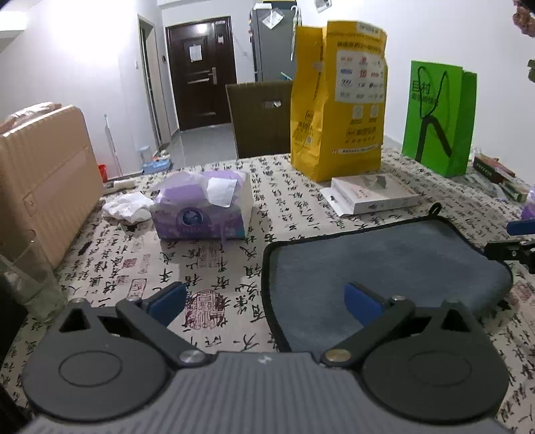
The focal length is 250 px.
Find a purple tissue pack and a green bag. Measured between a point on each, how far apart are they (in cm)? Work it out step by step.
Purple tissue pack: at (203, 205), depth: about 30.9 cm
Green bag: at (439, 130), depth: about 45.3 cm
Difference across the image: about 52.3 cm
Depth difference = 45.3 - 30.9 = 14.4 cm
Total distance = sqrt(difference across the image^2 + depth difference^2) = sqrt(52.3^2 + 14.4^2) = 54.2 cm
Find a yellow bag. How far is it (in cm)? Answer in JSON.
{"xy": [338, 92], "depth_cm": 36.4}
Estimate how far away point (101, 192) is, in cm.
47.4
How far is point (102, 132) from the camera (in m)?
2.125
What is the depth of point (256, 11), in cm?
208.4
